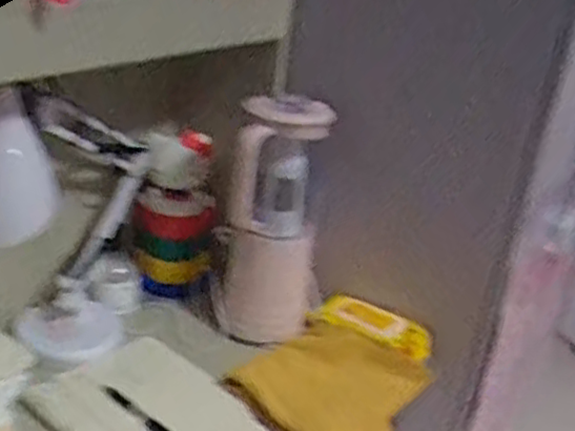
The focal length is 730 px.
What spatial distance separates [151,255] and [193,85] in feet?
0.92

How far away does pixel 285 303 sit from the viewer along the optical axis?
1.07m

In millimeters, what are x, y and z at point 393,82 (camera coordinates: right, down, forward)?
(157, -197, 1091)

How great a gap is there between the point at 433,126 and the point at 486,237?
0.18 metres

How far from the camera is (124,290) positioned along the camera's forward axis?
43.70 inches

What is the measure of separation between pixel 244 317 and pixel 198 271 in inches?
5.02

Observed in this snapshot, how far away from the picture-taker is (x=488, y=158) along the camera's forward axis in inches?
38.72

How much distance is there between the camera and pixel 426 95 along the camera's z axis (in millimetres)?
1027

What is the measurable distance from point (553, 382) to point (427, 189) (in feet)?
1.76

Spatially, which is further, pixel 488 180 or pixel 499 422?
pixel 499 422

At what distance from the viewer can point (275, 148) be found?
0.98m

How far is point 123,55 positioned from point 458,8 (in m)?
0.48

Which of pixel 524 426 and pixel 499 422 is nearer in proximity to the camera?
pixel 499 422

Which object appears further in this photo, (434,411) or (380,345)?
(434,411)

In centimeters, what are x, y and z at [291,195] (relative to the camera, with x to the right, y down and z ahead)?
(0.6, -2.9, 102.1)

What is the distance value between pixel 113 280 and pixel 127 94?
0.930 ft

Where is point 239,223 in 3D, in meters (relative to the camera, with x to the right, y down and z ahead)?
(-0.068, 0.011, 1.025)

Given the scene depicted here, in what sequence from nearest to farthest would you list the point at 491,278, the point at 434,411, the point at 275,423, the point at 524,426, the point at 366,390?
the point at 275,423 → the point at 366,390 → the point at 491,278 → the point at 434,411 → the point at 524,426

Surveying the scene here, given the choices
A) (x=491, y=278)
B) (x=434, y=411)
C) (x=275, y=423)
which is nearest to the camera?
(x=275, y=423)

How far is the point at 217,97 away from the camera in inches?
44.11

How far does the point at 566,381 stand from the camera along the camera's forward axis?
4.700ft

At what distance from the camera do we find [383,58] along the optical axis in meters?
1.08

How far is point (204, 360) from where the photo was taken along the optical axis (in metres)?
1.05
